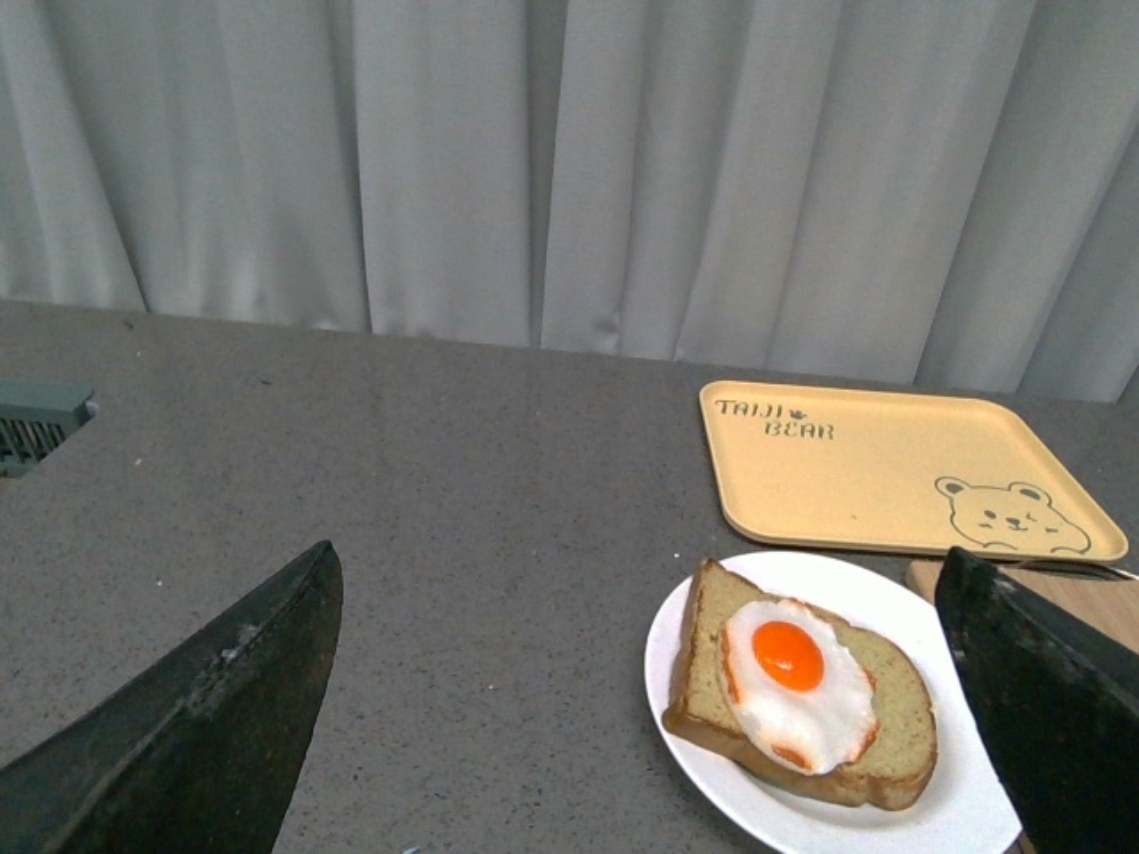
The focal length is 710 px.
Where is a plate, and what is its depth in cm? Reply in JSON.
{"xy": [780, 819], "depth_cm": 32.6}
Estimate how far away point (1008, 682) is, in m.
0.083
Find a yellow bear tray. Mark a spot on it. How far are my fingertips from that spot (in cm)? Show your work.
Where the fingertips would meet: pixel (640, 566), depth ~ 10.2 cm
Yellow bear tray: pixel (821, 467), depth ~ 61.2 cm
Forward = object depth - fingertip depth = 61.2 - 10.2 = 51.0 cm
Right of the fingertips ~ 20.8 cm
Down from the fingertips ~ 0.7 cm
Distance = sqrt(forward**2 + right**2 + down**2) = sqrt(51.0**2 + 20.8**2 + 0.7**2) = 55.1 cm
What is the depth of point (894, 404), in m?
0.712
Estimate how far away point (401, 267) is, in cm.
72.5
